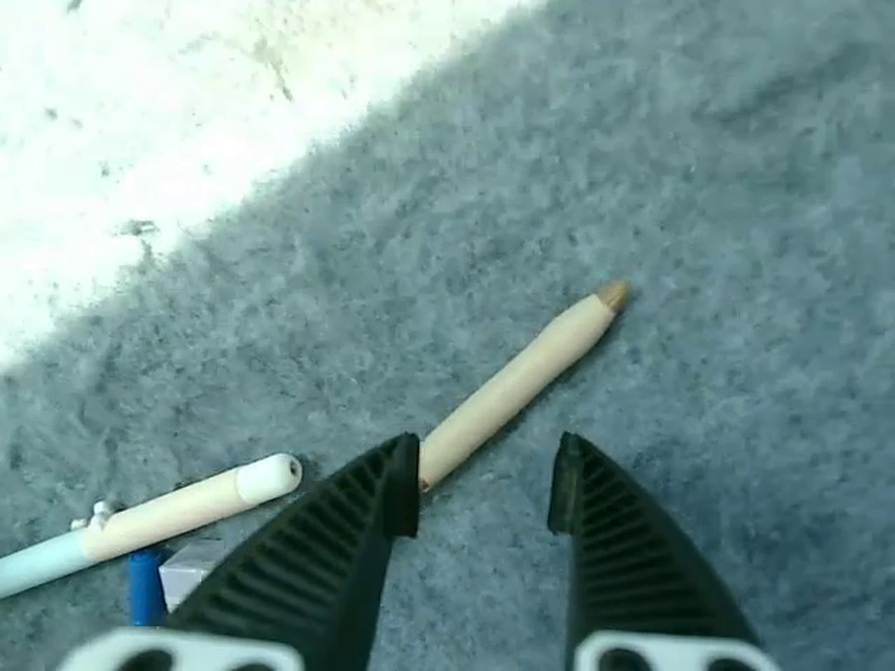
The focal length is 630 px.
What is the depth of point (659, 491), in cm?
16.3
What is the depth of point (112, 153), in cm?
16.8
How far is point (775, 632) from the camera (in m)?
0.167
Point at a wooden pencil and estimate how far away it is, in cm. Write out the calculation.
Pixel: (526, 376)
Edges: (507, 365), (534, 396)
Apparent size = sqrt((534 - 507)**2 + (396 - 365)**2) = 41 px
Physical size ~ 1.0 cm
Depth = focal length * physical size / apparent size = 630 * 1.0 / 41 = 15.4 cm
